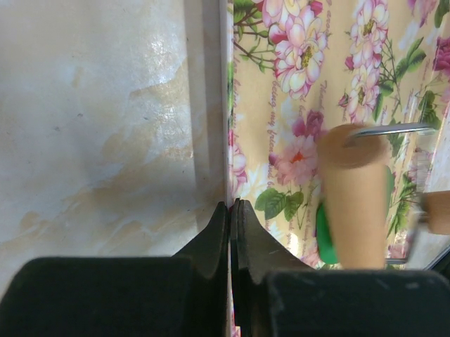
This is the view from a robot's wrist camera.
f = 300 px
[request] If the wooden roller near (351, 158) swapped spots with whatever lies at the centre of the frame, would the centre item head right or left?
[reply] right
[request] With the gripper at the image centre, which of its sides is less likely to bump the wooden roller, left or right?
[reply] left
